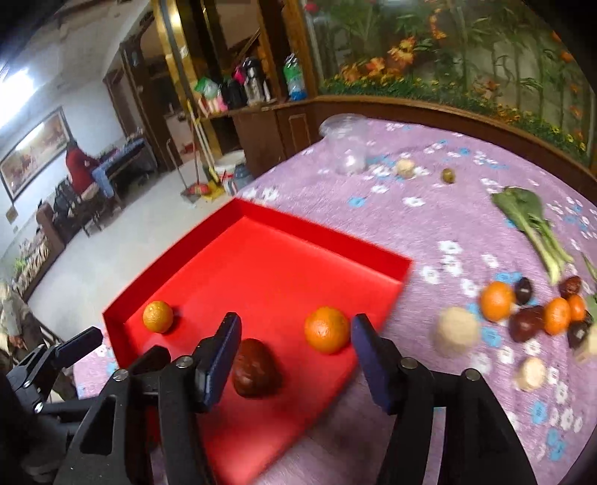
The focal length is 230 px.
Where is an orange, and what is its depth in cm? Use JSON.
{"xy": [327, 330], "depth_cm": 15.1}
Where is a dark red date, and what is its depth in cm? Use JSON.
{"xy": [256, 368], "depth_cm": 14.1}
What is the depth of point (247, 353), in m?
0.15
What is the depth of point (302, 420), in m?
0.13
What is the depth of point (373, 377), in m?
0.08
